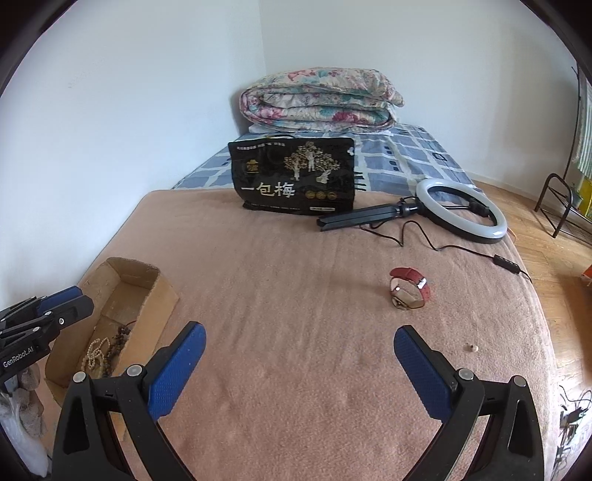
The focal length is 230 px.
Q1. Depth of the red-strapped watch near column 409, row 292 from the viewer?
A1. 29.9 cm from the camera.

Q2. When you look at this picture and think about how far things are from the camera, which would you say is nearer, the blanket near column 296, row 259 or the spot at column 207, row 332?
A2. Should be the spot at column 207, row 332.

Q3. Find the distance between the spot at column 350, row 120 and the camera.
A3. I'd estimate 87.1 cm.

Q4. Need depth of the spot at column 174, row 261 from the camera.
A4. Around 37.5 cm.

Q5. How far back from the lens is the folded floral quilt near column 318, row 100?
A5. The depth is 83.8 cm.

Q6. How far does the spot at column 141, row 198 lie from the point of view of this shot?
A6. Its depth is about 54.8 cm.

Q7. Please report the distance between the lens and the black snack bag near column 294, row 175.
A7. I'd estimate 39.4 cm.

